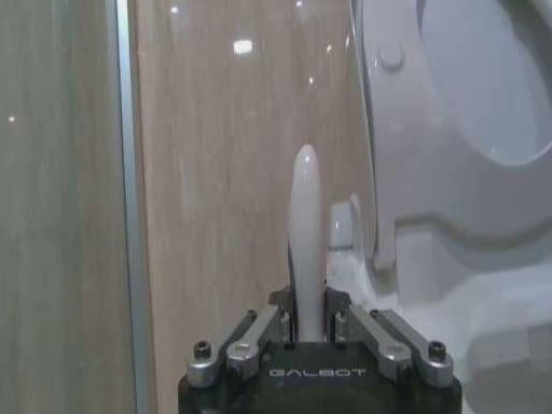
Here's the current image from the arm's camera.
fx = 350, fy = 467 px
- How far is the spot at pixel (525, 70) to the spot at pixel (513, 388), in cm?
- ~35.5 cm.
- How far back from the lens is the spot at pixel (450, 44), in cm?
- ~52.8 cm.
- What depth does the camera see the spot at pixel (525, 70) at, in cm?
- ~51.2 cm.
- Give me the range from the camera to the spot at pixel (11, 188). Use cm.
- ~75.9 cm.
